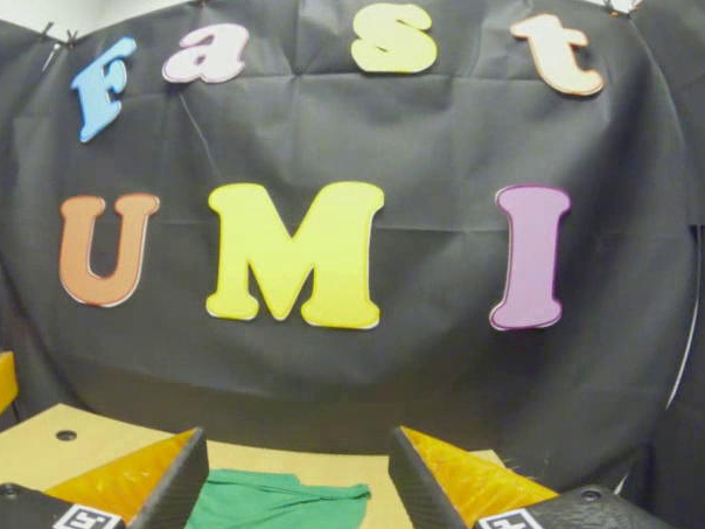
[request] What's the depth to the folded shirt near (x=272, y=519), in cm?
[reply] 47.1cm
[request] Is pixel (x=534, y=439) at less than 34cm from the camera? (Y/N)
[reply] N
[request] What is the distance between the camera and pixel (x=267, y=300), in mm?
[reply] 712mm
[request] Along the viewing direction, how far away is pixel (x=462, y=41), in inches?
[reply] 29.0in
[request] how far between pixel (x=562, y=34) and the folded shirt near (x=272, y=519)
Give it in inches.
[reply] 54.0in
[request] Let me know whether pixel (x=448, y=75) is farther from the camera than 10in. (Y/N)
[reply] Y
